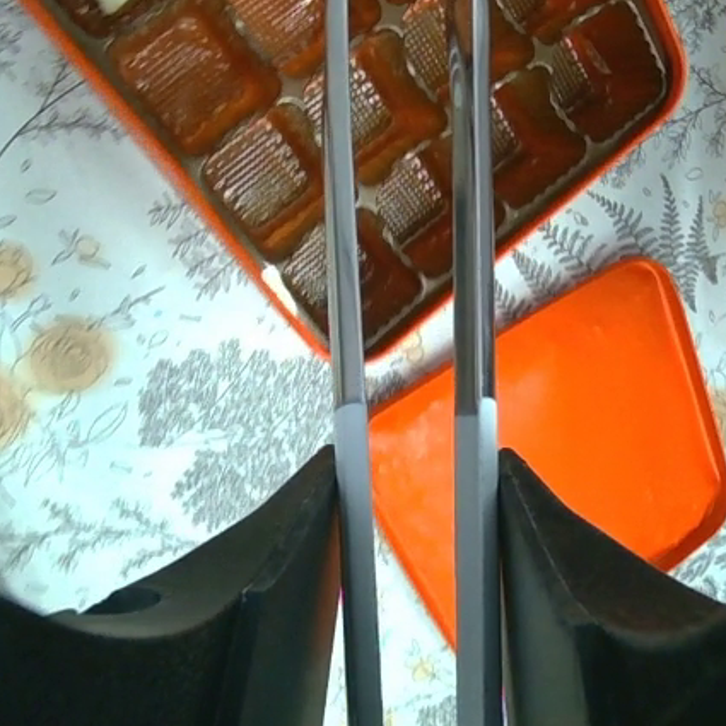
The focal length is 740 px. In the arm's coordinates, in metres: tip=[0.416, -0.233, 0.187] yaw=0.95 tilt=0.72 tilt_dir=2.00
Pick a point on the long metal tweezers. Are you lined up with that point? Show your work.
Long metal tweezers: pixel (344, 286)
Spot straight below the gripper: (255, 309)
Error right in the picture ~ -0.017 m, ignoring height (the point only appears right of the landing spot because of the viewpoint)
Error up in the picture ~ 0.038 m
Picture right, in the arm's axes = (cos(yaw), sin(yaw)) = (cos(0.95), sin(0.95)) = (0.582, 0.813)
Picture up, in the arm's axes = (-sin(yaw), cos(yaw)) = (-0.813, 0.582)
Move = error right * picture right + error up * picture up = -0.017 * (0.582, 0.813) + 0.038 * (-0.813, 0.582) = (-0.041, 0.008) m
Goal = tip + move = (0.416, -0.233) + (-0.041, 0.008) = (0.375, -0.225) m
Distance to move = sqrt((-0.041)**2 + 0.008**2) = 0.042 m
Lined up (within 0.02 m)? 0.042 >= 0.02, so no
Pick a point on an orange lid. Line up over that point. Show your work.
Orange lid: pixel (605, 417)
Spot straight below the gripper: (255, 309)
Error right in the picture ~ 0.178 m
Error up in the picture ~ -0.070 m
Picture right, in the arm's axes = (cos(yaw), sin(yaw)) = (cos(0.95), sin(0.95)) = (0.582, 0.813)
Picture up, in the arm's axes = (-sin(yaw), cos(yaw)) = (-0.813, 0.582)
Move = error right * picture right + error up * picture up = 0.178 * (0.582, 0.813) + (-0.070) * (-0.813, 0.582) = (0.161, 0.104) m
Goal = tip + move = (0.416, -0.233) + (0.161, 0.104) = (0.577, -0.129) m
Distance to move = sqrt(0.161**2 + 0.104**2) = 0.192 m
Lined up before the move (within 0.02 m)? 0.192 >= 0.02, so no
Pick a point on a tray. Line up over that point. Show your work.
Tray: pixel (199, 60)
Spot straight below the gripper: (255, 309)
Error right in the picture ~ -0.021 m
Error up in the picture ~ 0.091 m
Picture right, in the arm's axes = (cos(yaw), sin(yaw)) = (cos(0.95), sin(0.95)) = (0.582, 0.813)
Picture up, in the arm's axes = (-sin(yaw), cos(yaw)) = (-0.813, 0.582)
Move = error right * picture right + error up * picture up = -0.021 * (0.582, 0.813) + 0.091 * (-0.813, 0.582) = (-0.086, 0.036) m
Goal = tip + move = (0.416, -0.233) + (-0.086, 0.036) = (0.330, -0.197) m
Distance to move = sqrt((-0.086)**2 + 0.036**2) = 0.093 m
Lined up before the move (within 0.02 m)? 0.093 >= 0.02, so no
